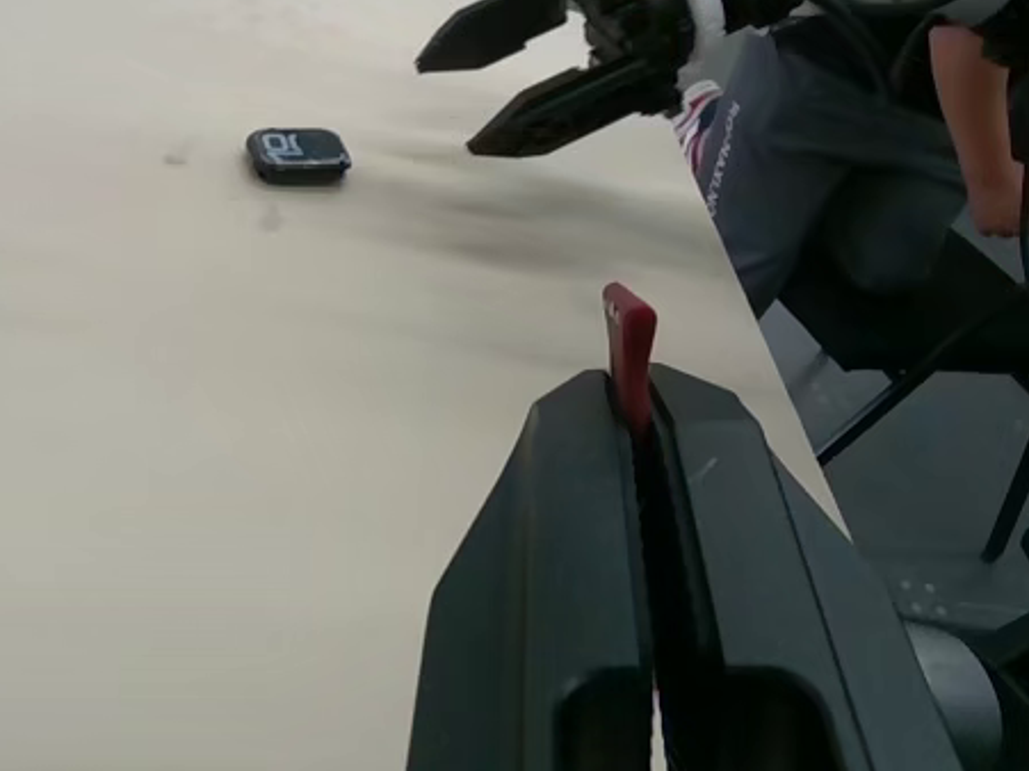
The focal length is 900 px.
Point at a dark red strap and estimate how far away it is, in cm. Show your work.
Position in the image: (628, 315)
Edge pixels: (628, 291), (641, 432)
Size in pixels = √((641 − 628)² + (432 − 291)²) = 142 px
True size ≈ 1.3 cm
Depth = focal length × true size / size in pixels = 900 × 1.3 / 142 = 8.2 cm
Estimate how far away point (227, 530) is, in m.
0.224
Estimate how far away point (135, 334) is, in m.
0.272
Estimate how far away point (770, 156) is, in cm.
97.8
